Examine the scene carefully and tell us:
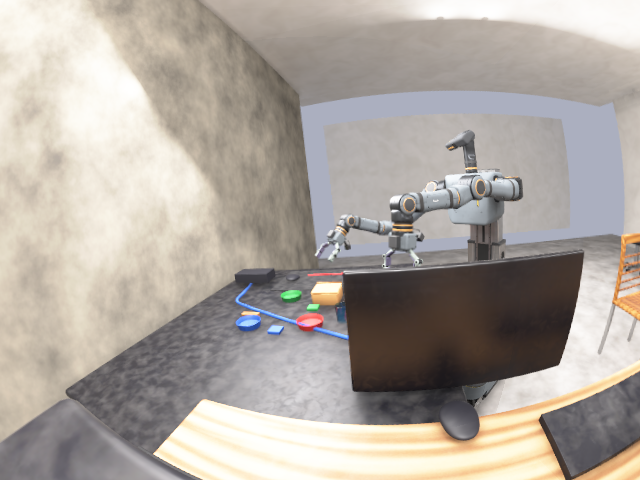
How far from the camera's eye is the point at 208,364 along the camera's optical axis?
770 mm

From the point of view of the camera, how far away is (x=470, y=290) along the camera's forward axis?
0.468 m

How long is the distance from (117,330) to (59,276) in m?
0.364

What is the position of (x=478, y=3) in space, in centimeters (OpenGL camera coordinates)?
(146.6, 218.7, -134.5)

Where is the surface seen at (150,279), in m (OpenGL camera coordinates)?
(-0.847, -0.197, -1.094)

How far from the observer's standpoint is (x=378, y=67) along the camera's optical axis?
2.973 meters

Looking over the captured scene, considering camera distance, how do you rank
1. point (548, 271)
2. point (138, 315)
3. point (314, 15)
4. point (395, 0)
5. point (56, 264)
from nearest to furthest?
point (548, 271), point (56, 264), point (138, 315), point (395, 0), point (314, 15)

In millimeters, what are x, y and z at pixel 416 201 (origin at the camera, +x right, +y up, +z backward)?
(289, 115, -733)

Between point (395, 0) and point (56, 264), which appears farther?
point (395, 0)

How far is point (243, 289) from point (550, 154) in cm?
761.4

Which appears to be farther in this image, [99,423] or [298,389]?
[298,389]

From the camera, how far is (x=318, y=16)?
5.876 ft

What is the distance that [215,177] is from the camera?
5.569 ft

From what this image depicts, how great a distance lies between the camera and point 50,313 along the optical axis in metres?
0.546

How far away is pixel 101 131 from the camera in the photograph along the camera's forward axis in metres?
0.792

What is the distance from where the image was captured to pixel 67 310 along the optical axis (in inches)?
24.59

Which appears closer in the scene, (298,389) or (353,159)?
(298,389)

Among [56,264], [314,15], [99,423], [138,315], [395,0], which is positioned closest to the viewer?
[99,423]

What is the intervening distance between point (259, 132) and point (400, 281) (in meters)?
2.357

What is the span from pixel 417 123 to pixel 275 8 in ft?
15.460

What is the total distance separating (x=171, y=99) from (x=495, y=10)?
293.4cm

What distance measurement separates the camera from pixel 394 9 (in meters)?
1.671

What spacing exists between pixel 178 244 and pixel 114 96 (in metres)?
0.884
